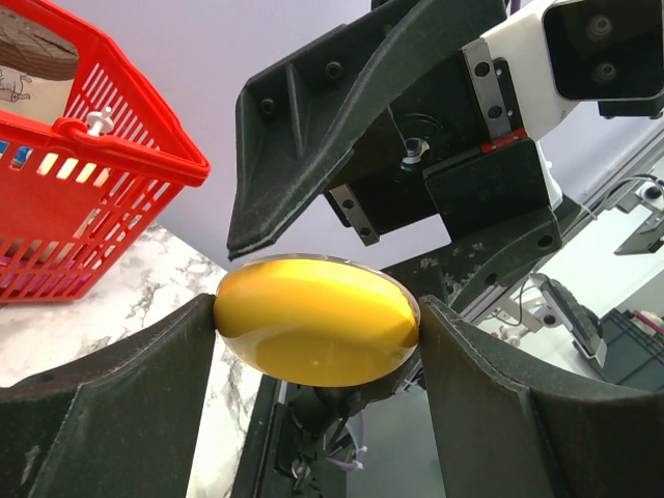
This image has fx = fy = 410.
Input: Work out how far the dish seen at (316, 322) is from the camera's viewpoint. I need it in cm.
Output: 11.7
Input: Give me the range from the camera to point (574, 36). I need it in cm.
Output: 16.0
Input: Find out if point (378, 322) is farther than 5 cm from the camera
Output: Yes
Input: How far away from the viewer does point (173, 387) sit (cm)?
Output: 10.6
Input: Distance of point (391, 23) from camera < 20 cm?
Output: Yes
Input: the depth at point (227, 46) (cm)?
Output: 66.8
